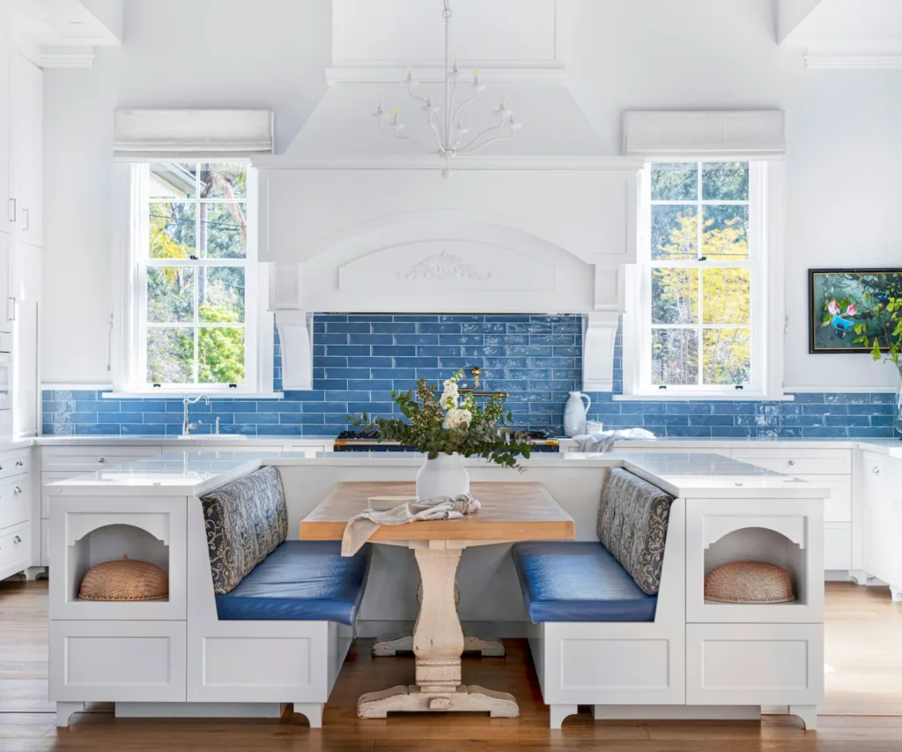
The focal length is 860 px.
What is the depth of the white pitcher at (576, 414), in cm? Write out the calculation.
Opposite edges: (579, 391), (571, 437)
Real span ≈ 31.0 cm
Span in pixels = sqrt((579 - 571)^2 + (437 - 391)^2) = 47 px
Depth = focal length * real span / span in pixels = 860 * 31.0 / 47 = 567.2 cm
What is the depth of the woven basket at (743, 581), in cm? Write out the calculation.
Opposite edges: (703, 581), (791, 581)
Real span ≈ 31.9 cm
Span in pixels = 791 - 703 = 88 px
Depth = focal length * real span / span in pixels = 860 * 31.9 / 88 = 311.8 cm
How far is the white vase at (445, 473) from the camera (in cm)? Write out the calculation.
Opposite edges: (415, 480), (469, 480)
Real span ≈ 20.1 cm
Span in pixels = 469 - 415 = 54 px
Depth = focal length * real span / span in pixels = 860 * 20.1 / 54 = 320.1 cm
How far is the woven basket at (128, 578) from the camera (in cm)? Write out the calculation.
Opposite edges: (80, 583), (168, 582)
Real span ≈ 31.9 cm
Span in pixels = sqrt((168 - 80)^2 + (583 - 582)^2) = 88 px
Depth = focal length * real span / span in pixels = 860 * 31.9 / 88 = 311.8 cm
